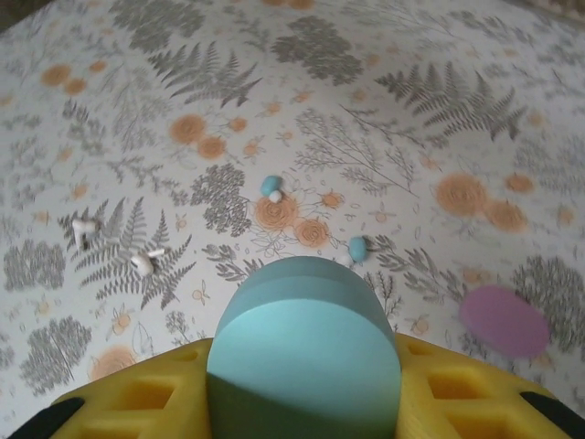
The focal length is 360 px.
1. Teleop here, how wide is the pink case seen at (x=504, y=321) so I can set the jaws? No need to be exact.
Somewhere near 4 cm.
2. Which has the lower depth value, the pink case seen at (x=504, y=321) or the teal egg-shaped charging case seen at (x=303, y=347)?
The teal egg-shaped charging case is nearer.
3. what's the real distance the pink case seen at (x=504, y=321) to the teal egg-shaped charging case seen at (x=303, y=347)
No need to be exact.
roughly 25 cm
